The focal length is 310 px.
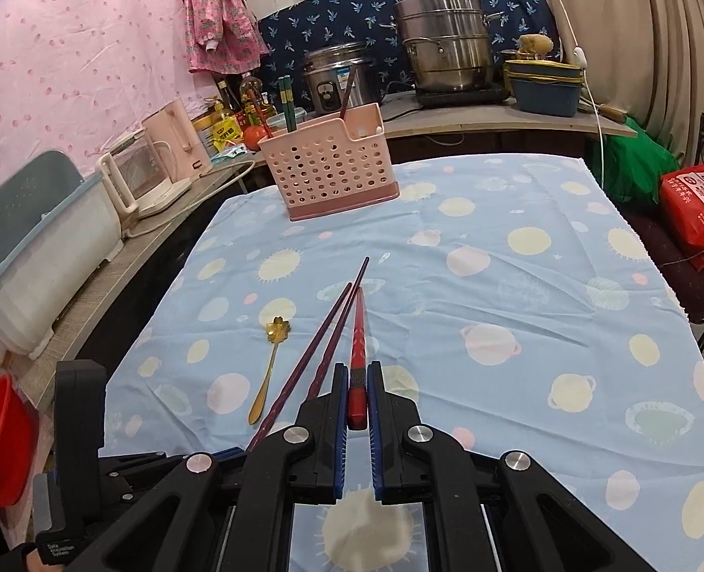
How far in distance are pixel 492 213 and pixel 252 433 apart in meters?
0.373

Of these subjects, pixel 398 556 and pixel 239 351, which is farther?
pixel 239 351

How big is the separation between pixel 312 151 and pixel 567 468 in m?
0.471

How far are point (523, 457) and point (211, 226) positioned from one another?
673mm

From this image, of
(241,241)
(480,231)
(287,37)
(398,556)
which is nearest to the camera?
(398,556)

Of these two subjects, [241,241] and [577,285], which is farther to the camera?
[241,241]

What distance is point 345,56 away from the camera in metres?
0.832

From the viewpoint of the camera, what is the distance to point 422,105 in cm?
81.0

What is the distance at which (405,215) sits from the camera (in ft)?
1.382

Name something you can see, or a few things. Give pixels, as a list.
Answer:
- black housing (61, 547)

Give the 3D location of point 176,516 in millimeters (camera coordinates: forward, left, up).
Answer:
(45, 37, -48)

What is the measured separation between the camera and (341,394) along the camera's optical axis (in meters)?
0.100

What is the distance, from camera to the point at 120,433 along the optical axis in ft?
0.865

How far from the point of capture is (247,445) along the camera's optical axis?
228 millimetres

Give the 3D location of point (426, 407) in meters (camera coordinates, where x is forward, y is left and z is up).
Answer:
(0.215, -0.055, -0.089)

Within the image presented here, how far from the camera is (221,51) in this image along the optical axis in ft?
3.168

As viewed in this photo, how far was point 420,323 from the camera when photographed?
0.277 m

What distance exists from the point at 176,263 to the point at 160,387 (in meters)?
0.515
